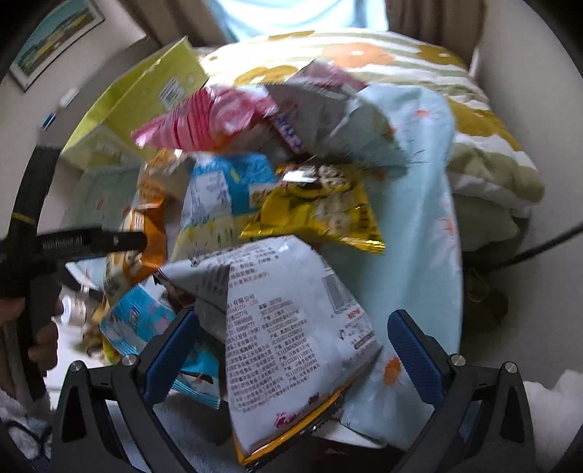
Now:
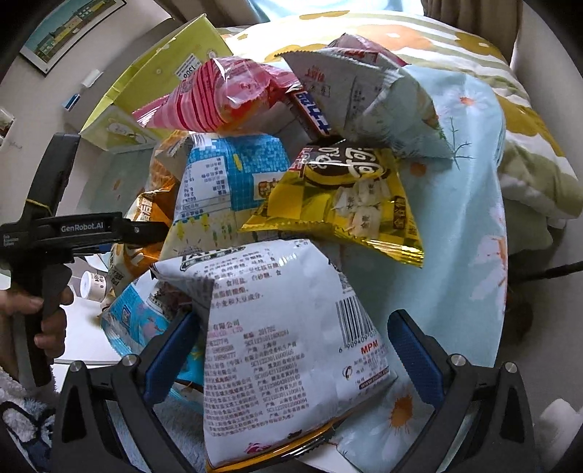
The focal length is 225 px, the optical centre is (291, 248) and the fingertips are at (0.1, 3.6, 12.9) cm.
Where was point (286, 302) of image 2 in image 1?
[286, 279]
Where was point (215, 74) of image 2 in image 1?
[209, 102]
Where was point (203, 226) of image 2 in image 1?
[209, 230]
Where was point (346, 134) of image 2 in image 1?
[316, 151]
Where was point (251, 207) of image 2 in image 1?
[248, 212]
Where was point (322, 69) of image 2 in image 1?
[296, 99]
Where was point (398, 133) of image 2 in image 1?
[359, 148]
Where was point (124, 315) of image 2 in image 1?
[131, 315]
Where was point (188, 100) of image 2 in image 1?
[184, 124]
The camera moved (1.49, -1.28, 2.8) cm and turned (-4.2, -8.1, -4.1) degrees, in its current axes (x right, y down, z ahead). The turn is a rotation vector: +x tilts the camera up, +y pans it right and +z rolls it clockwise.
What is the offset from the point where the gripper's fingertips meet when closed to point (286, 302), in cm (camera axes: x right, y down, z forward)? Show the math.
In image 1: (286, 279)
Lens distortion: small
With the camera's turn undone = (286, 279) rotated by (4.2, 8.1, 4.1) degrees = (316, 263)
Disparity in y = 263 - 302 = -39 px
Pixels from centre = 263 - 248 = 15 px
Depth = (focal length * move down - pixels from centre * move ahead) / disparity = (225 * (-1.28) - 15 * 2.8) / (-39) = (-288 - 42) / (-39) = -330 / (-39) = 8.5 cm
Right of the camera = (x - centre x) * depth / focal length = (286 - 291) * 8.5 / 225 = -0.2 cm
Down from the camera = (y - centre y) * depth / focal length = (302 - 248) * 8.5 / 225 = 2.0 cm
Offset = (right, down, depth) - fingertips = (-0.2, 2.0, 8.5) - (0.1, 3.6, 12.9) = (-0.3, -1.6, -4.4) cm
Between the fingers? no
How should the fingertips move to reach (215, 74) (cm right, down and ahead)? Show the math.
In image 1: (209, 102)
Lens distortion: too large to triangulate
Depth by eye ≈ 11.2 cm
Right of the camera ≈ -5.3 cm
Down from the camera ≈ -12.0 cm
Offset = (right, down, depth) - fingertips = (-5.3, -12.0, 11.2) - (0.1, 3.6, 12.9) = (-5.4, -15.6, -1.7) cm
Between the fingers? no
